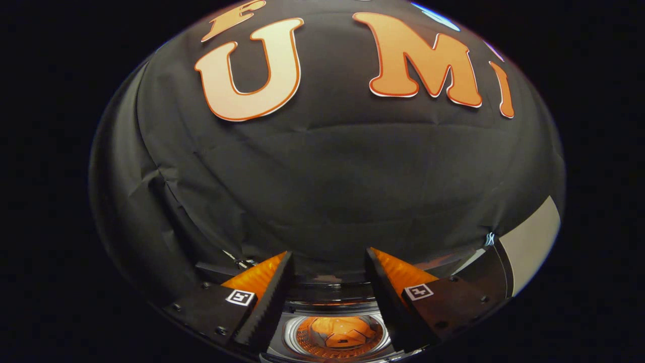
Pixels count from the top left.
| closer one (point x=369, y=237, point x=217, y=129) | point x=217, y=129 |
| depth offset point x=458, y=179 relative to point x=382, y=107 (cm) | 8.4 |
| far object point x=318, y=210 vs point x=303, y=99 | point x=318, y=210 |
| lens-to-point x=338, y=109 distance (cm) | 31.9 |
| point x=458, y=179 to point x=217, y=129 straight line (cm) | 73.4 |
